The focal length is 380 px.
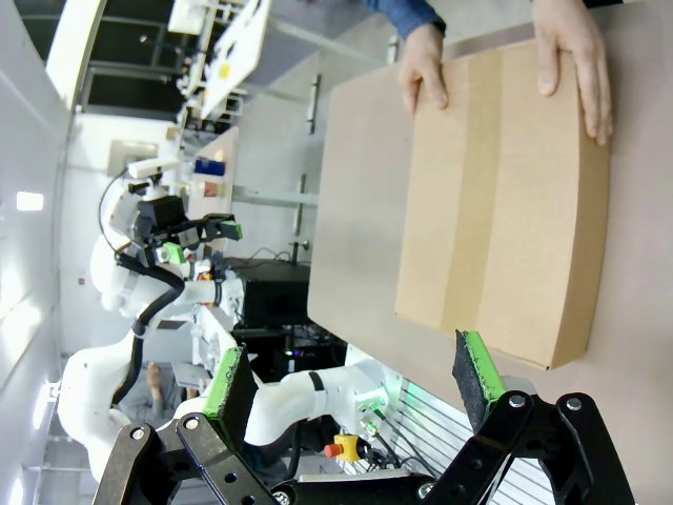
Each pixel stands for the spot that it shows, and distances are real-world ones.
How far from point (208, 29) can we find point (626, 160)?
16.834 feet

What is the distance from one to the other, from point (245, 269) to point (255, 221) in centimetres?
183.0

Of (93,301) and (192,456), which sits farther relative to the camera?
(93,301)

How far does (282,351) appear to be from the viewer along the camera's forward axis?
222.3cm

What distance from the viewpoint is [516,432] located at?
8.3cm

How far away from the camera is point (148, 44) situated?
478.5 centimetres

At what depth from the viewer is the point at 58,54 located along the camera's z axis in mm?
3876

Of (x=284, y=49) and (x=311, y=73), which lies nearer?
(x=311, y=73)

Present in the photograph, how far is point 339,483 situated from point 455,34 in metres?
2.069

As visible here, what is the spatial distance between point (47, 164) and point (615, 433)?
5.277m

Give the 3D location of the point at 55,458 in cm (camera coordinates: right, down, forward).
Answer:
(-321.8, 224.6, 309.0)

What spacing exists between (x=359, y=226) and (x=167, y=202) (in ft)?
1.350

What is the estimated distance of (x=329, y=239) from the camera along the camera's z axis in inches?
35.67

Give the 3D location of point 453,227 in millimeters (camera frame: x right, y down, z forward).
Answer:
(140, -41, 443)

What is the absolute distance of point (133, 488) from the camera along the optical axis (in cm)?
7.6

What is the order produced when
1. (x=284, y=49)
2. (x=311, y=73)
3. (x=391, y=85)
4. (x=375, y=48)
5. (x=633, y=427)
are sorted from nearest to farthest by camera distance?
1. (x=633, y=427)
2. (x=391, y=85)
3. (x=375, y=48)
4. (x=311, y=73)
5. (x=284, y=49)

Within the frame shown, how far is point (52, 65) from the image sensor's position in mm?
3857

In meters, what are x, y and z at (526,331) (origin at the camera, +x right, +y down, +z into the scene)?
(0.190, 0.070, 0.347)

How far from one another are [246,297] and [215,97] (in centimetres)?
131.1

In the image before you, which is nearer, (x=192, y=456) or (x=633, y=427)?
(x=192, y=456)

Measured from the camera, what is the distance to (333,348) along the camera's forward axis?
7.026 feet

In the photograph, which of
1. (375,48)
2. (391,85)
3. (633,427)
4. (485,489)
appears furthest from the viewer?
(375,48)

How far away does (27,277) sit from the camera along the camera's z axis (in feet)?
10.609
